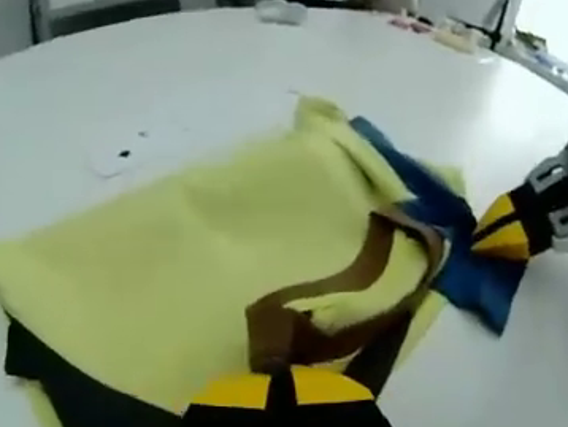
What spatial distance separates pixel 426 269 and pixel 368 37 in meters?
0.82

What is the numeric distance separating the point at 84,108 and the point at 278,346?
13.65 inches

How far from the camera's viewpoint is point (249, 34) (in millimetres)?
633

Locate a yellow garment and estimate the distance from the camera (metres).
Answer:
(188,265), 0.175 metres

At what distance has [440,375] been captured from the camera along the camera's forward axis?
0.16 m

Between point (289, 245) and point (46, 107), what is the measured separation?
0.35 metres

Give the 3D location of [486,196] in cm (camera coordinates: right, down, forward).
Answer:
(20.7, -1.8, 30.2)

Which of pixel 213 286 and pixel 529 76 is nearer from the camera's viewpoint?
pixel 213 286

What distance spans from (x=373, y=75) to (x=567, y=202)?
0.41 m

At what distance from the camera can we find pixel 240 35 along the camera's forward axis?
61.4cm

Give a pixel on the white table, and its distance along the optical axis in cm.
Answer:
[15,121], 29.2 cm

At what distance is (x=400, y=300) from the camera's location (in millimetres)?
175

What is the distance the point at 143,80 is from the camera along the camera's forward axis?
391 mm

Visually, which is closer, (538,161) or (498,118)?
(538,161)

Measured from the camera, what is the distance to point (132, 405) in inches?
4.48

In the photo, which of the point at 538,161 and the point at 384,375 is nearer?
the point at 384,375

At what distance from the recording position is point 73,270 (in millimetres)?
144

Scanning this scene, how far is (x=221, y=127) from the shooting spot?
31.8cm

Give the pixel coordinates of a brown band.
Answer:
[332, 299]

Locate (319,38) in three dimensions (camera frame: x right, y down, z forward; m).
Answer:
(0.078, -0.388, 0.677)
